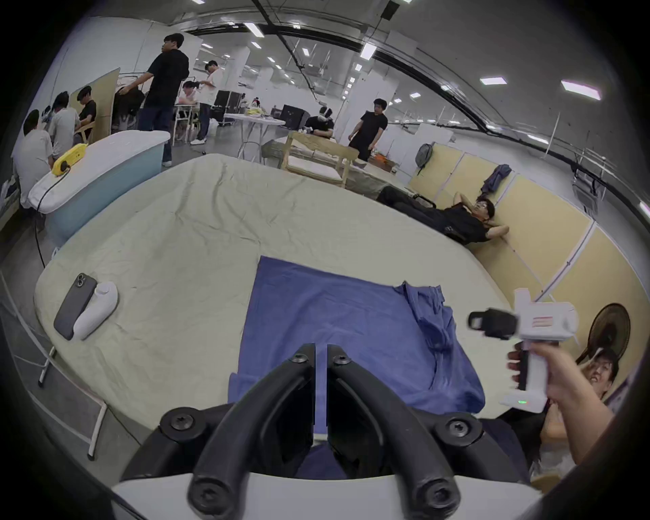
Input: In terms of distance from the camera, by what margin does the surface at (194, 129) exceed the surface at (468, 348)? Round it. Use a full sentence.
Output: Subtracting the depth of the surface at (468, 348) from that of the surface at (194, 129) gives 211 cm.
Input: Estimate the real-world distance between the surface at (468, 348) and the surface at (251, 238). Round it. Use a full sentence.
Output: Taking depth into account, the surface at (468, 348) and the surface at (251, 238) are 71 cm apart.
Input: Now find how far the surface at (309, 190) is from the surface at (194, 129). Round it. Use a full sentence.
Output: A straight line from the surface at (194, 129) to the surface at (309, 190) would be 369 cm long.
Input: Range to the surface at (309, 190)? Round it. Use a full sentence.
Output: From where the picture was taken, the surface at (309, 190) is about 88 cm away.
